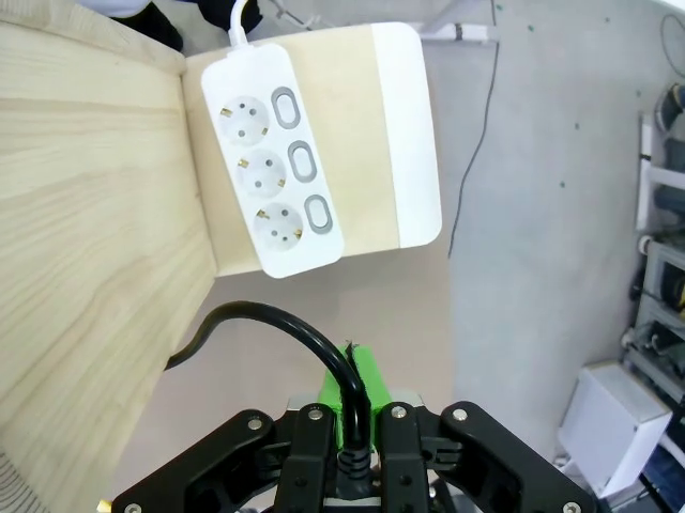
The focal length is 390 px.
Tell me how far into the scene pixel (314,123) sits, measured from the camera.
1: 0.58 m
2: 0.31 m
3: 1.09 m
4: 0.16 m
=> 2
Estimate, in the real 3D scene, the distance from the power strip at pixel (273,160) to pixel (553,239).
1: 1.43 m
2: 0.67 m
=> 1
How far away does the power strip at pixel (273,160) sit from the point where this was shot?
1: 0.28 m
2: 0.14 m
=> 1
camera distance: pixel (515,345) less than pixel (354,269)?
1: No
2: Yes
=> 1
